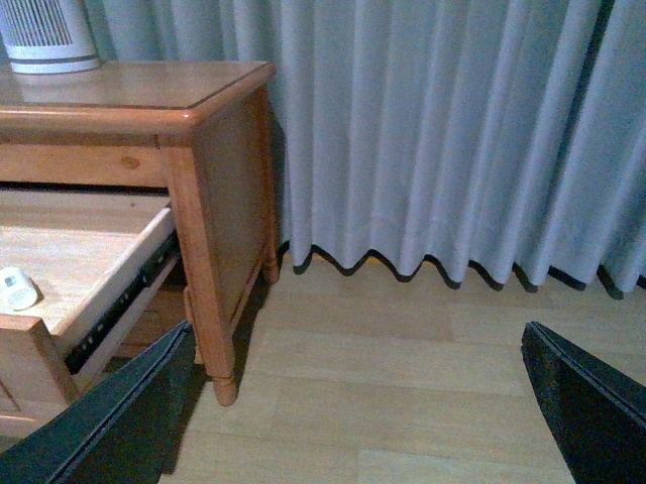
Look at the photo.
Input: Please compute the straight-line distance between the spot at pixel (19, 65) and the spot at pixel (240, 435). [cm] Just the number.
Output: 69.7
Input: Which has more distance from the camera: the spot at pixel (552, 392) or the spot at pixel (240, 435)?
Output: spot at pixel (240, 435)
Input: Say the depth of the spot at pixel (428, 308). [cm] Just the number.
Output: 94.0
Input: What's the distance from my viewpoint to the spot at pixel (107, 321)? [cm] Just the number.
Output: 36.9
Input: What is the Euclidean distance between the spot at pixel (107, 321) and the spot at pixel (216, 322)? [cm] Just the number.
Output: 21.4
